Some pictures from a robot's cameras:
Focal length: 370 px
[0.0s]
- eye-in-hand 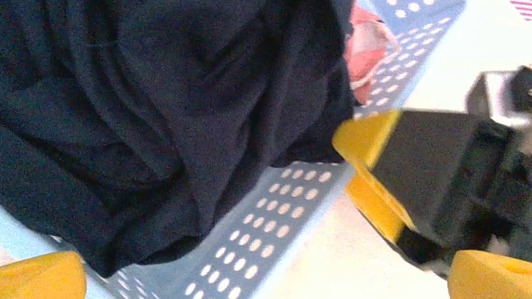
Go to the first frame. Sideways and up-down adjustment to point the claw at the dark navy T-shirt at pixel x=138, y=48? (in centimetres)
That's 4.9 centimeters left and 4.0 centimeters up.
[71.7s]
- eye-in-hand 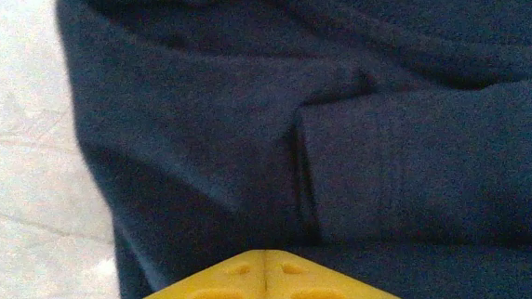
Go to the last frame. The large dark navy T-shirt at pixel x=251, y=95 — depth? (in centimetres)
About 9.5 centimeters from the camera.
